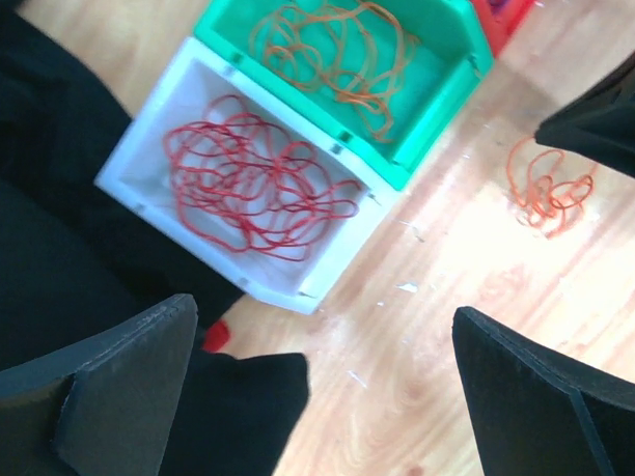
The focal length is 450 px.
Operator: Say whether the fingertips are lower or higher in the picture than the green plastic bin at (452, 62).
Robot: Lower
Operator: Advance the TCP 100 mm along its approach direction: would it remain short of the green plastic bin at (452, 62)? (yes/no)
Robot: Yes
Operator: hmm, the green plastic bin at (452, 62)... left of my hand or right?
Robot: right
